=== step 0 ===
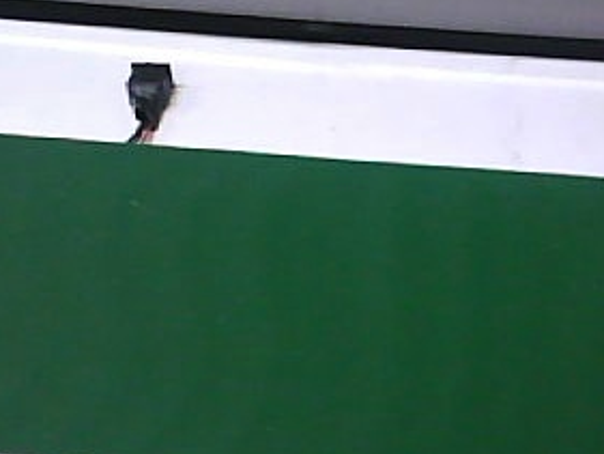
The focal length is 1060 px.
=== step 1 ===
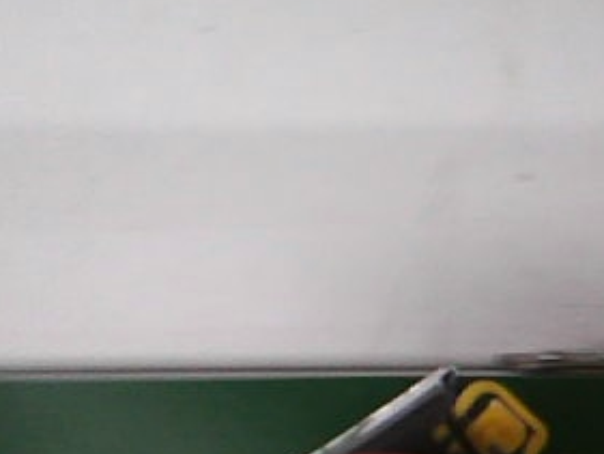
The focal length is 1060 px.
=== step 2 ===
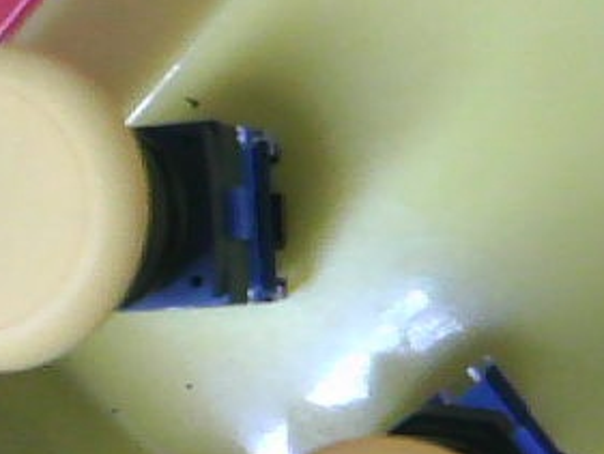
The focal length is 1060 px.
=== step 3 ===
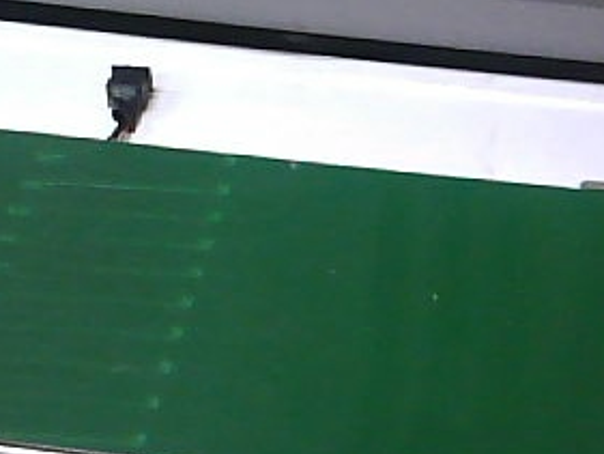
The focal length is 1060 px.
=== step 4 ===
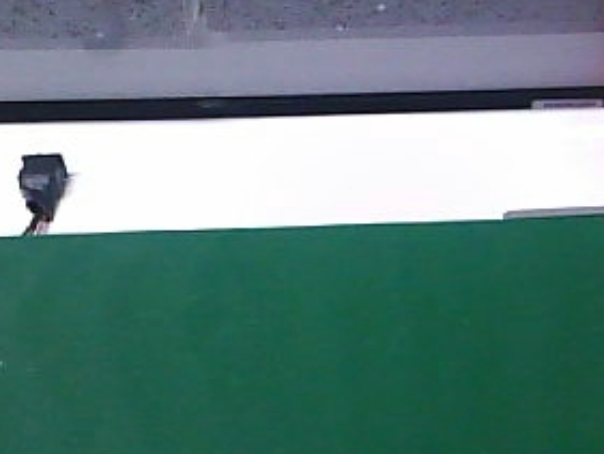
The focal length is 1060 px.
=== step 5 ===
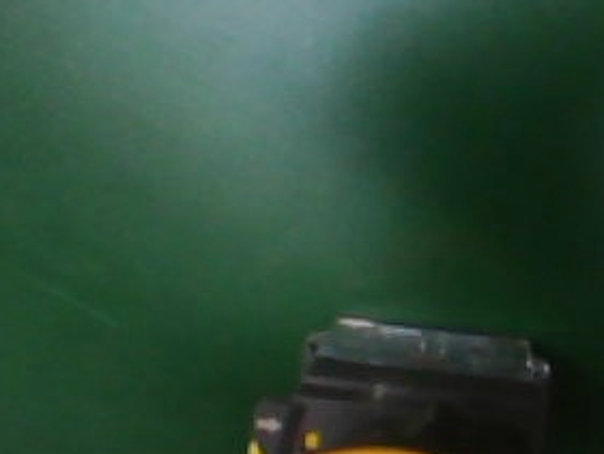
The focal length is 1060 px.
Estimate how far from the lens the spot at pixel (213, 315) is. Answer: 0.176 m
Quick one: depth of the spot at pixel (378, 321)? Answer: 0.172 m
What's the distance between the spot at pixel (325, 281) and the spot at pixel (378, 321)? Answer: 0.011 m
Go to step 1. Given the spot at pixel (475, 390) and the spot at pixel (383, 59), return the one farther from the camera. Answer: the spot at pixel (383, 59)
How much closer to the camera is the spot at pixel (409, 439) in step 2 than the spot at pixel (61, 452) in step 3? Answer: 0.218 m
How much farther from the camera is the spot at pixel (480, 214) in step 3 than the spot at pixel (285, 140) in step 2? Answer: 0.200 m
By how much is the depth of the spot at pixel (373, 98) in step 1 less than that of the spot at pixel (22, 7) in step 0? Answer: 0.306 m
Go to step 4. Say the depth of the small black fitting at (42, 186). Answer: 0.543 m
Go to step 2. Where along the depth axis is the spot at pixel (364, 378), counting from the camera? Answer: 0.193 m
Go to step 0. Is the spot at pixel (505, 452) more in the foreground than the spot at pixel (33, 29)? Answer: yes
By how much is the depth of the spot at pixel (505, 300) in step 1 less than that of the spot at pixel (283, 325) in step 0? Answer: 0.049 m
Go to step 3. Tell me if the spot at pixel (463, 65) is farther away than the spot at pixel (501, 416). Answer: yes
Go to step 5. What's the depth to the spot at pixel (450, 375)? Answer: 0.136 m
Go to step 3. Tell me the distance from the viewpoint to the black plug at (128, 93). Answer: 0.554 m
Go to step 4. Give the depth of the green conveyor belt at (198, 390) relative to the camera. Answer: 0.353 m
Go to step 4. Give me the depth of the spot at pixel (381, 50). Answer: 0.566 m
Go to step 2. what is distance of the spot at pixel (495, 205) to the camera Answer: 0.189 m
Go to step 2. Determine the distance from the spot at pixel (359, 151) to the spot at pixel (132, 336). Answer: 0.056 m
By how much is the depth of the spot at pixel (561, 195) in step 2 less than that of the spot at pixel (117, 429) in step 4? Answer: 0.158 m
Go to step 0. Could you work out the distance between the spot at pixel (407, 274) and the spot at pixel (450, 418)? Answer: 0.063 m
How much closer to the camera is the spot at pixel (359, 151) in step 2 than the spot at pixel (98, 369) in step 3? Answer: 0.156 m
